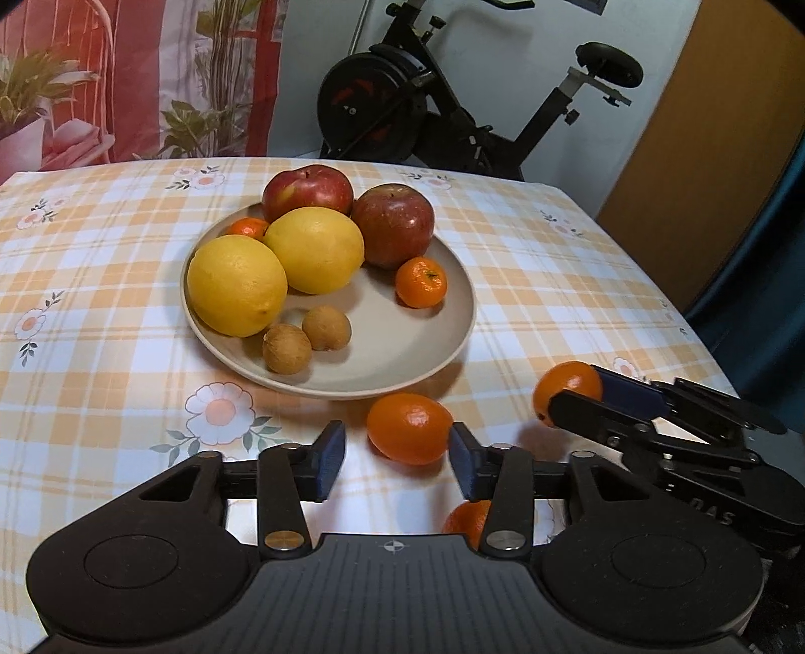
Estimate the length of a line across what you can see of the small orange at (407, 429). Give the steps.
Physical size ≈ 3.4 cm
Edges: (400, 462), (415, 394)
Size in the image = √((415 − 400)² + (462 − 394)²) = 70 px
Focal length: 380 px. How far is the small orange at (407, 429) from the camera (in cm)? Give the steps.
Distance = focal length × physical size / size in the image = 380 × 3.4 / 70 = 18.5 cm
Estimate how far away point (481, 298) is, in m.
0.30
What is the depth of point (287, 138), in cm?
134.8
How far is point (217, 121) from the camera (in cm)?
69.7
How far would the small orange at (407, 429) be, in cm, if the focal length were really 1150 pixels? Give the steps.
Distance = focal length × physical size / size in the image = 1150 × 3.4 / 70 = 55.9 cm
